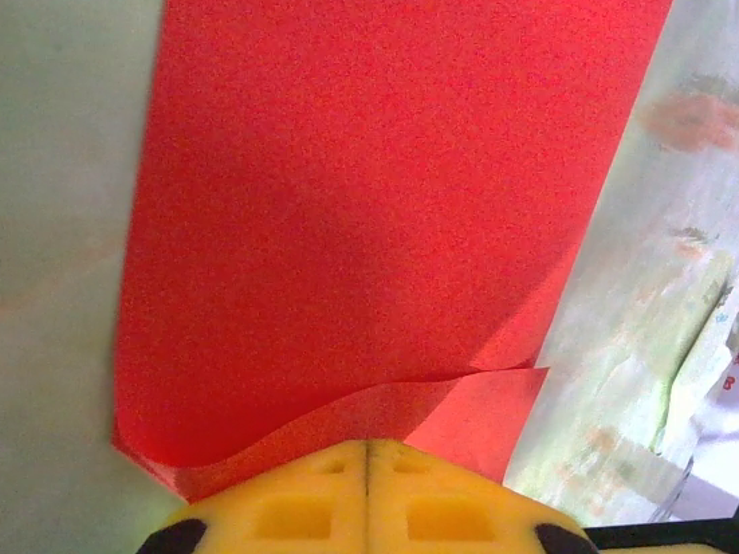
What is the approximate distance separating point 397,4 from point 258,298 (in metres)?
0.039

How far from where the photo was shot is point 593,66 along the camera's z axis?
0.101 metres

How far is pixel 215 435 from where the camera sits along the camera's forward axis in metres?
0.068

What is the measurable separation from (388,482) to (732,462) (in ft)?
2.198

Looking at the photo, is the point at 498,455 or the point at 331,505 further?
the point at 498,455

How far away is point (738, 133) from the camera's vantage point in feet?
0.692

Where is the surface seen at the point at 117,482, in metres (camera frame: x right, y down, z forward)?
(-0.029, 0.024, 0.060)

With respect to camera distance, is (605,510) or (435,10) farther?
(605,510)

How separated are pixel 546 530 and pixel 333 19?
64mm

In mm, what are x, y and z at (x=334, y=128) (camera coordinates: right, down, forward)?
(-4, -18, 63)

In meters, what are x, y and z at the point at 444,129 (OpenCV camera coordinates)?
(0.011, -0.022, 0.077)

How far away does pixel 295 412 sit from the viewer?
77mm

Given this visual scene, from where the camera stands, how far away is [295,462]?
8.1 centimetres

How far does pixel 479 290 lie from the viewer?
0.330ft

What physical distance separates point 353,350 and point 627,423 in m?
0.226

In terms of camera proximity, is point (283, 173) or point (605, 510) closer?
point (283, 173)

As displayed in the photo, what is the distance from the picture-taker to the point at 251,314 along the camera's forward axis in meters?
0.065

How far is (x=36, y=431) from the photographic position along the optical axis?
5.1cm

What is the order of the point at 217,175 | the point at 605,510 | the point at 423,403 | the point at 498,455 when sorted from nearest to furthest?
1. the point at 217,175
2. the point at 423,403
3. the point at 498,455
4. the point at 605,510

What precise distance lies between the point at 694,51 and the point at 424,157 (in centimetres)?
11.3

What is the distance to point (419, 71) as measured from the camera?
2.72 inches

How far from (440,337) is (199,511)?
5.0 cm

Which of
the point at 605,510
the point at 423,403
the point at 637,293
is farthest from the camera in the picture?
the point at 605,510
